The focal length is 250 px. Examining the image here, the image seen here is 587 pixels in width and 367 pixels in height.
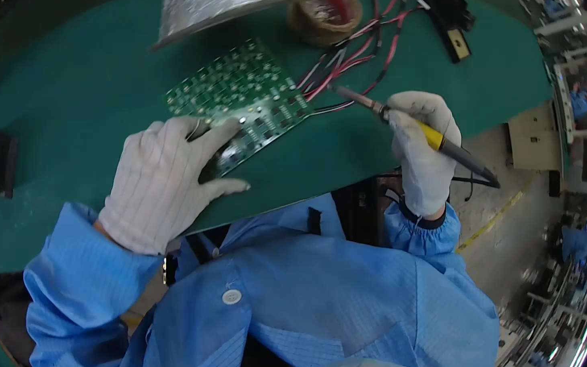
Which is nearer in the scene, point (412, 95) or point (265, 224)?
point (412, 95)

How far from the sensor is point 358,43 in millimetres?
301

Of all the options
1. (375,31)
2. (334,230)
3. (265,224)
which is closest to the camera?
(375,31)

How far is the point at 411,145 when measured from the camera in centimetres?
19.6

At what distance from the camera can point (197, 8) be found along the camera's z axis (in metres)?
0.13

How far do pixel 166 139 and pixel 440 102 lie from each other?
0.24 meters

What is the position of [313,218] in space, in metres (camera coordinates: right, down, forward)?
(0.039, 0.066, 0.463)

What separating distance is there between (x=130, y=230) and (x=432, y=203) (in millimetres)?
294

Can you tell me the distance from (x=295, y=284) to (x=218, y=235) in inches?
8.91

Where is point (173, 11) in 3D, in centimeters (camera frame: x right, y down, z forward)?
(-8.5, -12.9, 13.5)

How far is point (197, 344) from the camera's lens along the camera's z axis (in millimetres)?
178

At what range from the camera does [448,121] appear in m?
0.19

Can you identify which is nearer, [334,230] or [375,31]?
[375,31]

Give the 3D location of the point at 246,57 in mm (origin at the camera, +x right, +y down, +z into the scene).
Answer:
(-52, -150, 263)

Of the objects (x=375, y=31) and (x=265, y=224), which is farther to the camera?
(x=265, y=224)

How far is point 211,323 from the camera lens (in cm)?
20.1

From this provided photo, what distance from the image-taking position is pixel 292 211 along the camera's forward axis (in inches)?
18.27

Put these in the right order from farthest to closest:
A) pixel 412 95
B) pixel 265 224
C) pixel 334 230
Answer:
1. pixel 334 230
2. pixel 265 224
3. pixel 412 95

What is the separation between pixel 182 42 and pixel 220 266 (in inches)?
11.09

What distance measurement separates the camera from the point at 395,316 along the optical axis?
7.88 inches

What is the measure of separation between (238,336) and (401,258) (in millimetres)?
180

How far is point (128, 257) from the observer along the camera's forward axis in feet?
0.54

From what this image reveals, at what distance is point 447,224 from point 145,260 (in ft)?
1.16
